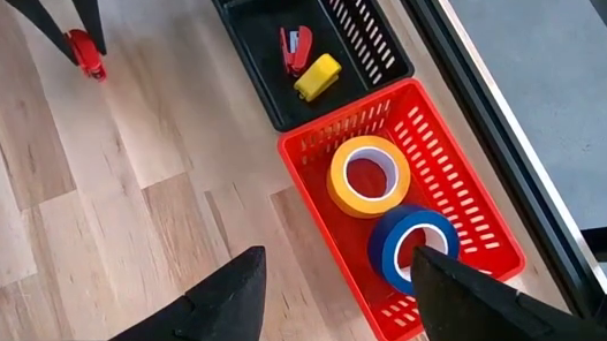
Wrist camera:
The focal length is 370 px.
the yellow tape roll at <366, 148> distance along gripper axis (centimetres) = 18.3
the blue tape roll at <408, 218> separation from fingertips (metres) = 0.159
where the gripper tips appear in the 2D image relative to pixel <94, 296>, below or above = above
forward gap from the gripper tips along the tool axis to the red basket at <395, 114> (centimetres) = 20.3
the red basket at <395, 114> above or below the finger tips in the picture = above
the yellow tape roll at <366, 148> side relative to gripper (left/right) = right
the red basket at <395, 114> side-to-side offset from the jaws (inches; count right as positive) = 2.3
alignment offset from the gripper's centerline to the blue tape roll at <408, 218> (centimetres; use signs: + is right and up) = [5.9, -4.9]
